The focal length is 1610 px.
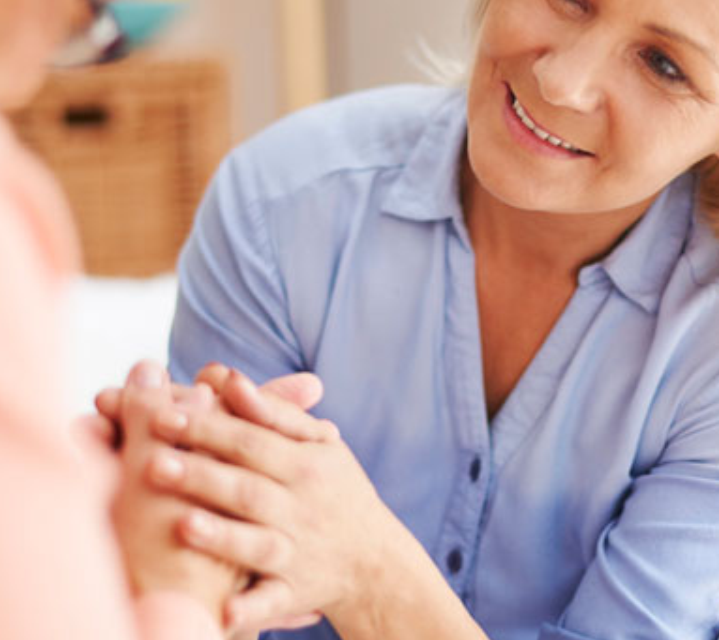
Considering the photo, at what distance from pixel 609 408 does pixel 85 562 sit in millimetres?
804

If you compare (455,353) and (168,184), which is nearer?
(455,353)

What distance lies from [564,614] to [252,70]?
330cm

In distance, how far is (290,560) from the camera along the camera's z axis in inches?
43.1

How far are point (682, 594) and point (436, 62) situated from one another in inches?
24.6

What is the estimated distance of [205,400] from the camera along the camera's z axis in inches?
45.2

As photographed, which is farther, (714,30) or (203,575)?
(714,30)

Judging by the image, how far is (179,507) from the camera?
1.05 m

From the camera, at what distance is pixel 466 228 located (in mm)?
1451

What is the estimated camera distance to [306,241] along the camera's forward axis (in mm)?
1428

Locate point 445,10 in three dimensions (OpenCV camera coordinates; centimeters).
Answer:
(21, -76, 396)

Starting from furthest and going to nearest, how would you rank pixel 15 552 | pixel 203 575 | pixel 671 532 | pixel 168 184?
pixel 168 184 > pixel 671 532 > pixel 203 575 > pixel 15 552

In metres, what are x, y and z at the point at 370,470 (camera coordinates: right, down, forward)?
(0.01, 0.13, 1.42)

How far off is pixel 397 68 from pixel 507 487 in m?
2.80

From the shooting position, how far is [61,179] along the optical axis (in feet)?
11.5

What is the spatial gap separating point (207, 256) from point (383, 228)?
0.53 ft

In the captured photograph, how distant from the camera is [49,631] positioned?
619mm

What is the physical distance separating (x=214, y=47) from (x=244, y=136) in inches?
10.1

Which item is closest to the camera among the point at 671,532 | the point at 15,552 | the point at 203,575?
the point at 15,552

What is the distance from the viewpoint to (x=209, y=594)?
3.25 feet

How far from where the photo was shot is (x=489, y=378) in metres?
1.43

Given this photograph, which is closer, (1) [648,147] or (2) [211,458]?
(2) [211,458]

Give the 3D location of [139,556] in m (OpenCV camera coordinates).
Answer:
(-0.14, 0.15, 1.00)
